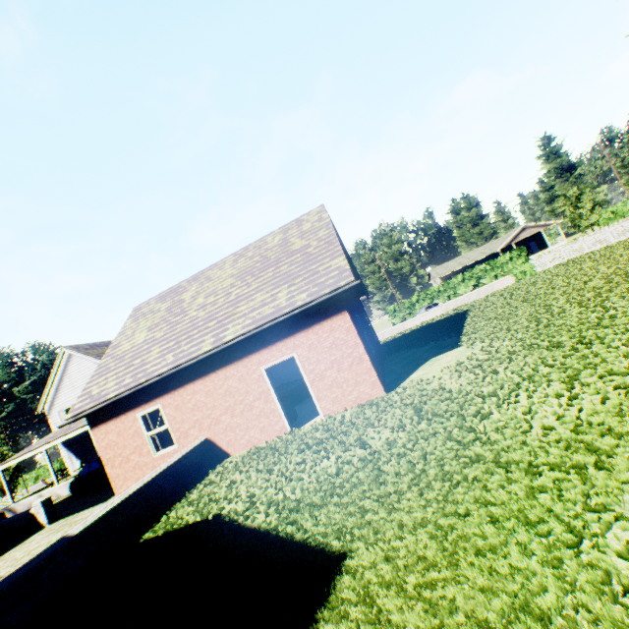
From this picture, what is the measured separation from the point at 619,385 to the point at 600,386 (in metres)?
0.28

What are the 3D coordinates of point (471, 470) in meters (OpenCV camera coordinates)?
(1.92, 1.91, 3.86)

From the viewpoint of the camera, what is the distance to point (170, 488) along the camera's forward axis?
27.1 feet

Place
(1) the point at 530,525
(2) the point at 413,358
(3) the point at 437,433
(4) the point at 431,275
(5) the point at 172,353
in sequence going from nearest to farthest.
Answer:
(1) the point at 530,525, (3) the point at 437,433, (5) the point at 172,353, (2) the point at 413,358, (4) the point at 431,275

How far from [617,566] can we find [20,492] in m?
70.1

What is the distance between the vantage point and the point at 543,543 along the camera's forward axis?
252 cm

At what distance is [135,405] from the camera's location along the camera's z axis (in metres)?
11.0

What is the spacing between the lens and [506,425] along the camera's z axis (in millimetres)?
4461

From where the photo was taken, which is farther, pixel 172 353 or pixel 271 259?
pixel 271 259

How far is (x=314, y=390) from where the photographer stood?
9617mm

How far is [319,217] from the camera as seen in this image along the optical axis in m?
13.6

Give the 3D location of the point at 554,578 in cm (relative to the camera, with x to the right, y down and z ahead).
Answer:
(173, 190, 227)

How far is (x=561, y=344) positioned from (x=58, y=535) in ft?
48.9

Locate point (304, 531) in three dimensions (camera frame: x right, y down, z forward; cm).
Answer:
(-14, 285, 413)

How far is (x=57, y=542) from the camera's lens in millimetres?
5711

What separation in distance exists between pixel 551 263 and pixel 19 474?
5913cm

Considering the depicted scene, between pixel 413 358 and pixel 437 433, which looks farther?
pixel 413 358

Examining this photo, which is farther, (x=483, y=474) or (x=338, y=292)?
(x=338, y=292)

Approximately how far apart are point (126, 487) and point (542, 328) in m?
14.2

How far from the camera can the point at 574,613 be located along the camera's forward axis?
1964 mm

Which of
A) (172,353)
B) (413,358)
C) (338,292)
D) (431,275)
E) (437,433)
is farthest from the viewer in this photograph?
(431,275)

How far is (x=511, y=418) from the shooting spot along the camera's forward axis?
464 cm

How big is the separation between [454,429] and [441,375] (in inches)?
134
